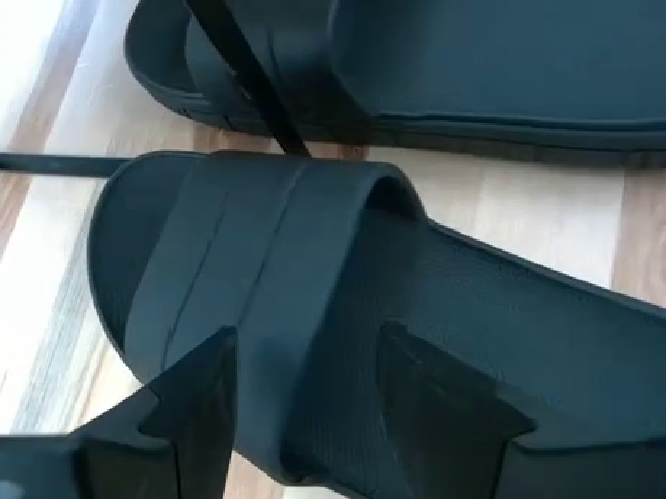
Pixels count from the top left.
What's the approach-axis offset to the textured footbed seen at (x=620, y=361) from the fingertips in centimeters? 1.2 cm
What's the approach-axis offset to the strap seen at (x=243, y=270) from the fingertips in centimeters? 2.7 cm
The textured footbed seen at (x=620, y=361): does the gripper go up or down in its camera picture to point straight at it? down
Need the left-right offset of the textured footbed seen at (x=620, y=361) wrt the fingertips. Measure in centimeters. 8.5 cm to the right
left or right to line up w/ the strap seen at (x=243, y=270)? left
